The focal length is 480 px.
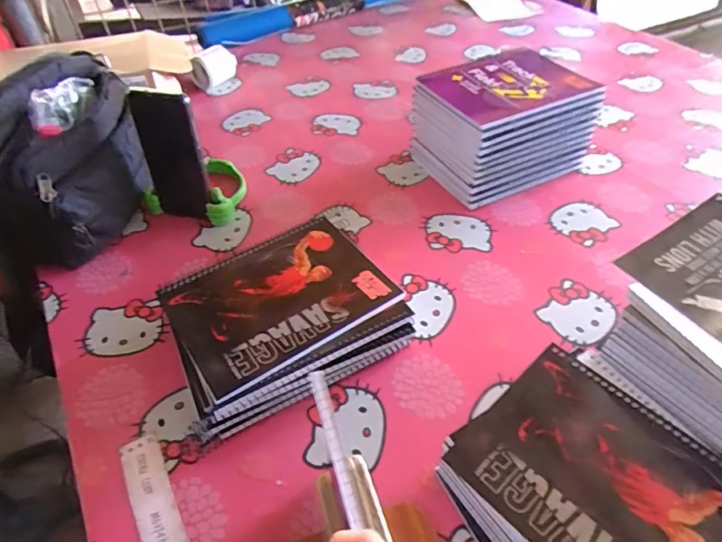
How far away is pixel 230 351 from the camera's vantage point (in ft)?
1.40

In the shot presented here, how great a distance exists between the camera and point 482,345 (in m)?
0.49

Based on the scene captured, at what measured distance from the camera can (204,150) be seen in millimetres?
751

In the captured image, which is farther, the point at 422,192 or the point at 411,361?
the point at 422,192

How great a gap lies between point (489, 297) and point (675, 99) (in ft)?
1.97

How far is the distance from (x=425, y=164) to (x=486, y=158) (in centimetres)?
13.1

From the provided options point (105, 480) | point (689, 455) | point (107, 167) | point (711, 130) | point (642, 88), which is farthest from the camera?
point (642, 88)

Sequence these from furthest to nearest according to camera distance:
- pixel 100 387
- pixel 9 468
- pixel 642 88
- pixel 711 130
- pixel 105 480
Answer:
pixel 9 468 > pixel 642 88 > pixel 711 130 > pixel 100 387 > pixel 105 480

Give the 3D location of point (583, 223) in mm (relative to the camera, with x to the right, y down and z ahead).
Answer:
(283, -61, 613)

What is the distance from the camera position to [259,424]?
0.43 m

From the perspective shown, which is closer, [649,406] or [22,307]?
[649,406]

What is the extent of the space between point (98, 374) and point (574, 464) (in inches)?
17.19

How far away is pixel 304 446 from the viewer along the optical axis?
42.0 cm

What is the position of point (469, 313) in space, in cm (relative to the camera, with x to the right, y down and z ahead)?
(11.7, 4.5, 51.8)

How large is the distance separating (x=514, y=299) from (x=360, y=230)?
208 millimetres

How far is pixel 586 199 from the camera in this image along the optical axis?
2.114ft

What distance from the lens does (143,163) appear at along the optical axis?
25.06 inches

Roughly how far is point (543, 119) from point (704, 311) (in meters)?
0.32

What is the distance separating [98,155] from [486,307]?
1.519 feet

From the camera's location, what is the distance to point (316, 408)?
442mm

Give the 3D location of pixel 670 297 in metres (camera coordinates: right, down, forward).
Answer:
(0.243, 0.020, 0.378)

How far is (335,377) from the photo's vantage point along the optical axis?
45.2 cm

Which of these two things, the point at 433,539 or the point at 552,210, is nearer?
the point at 433,539
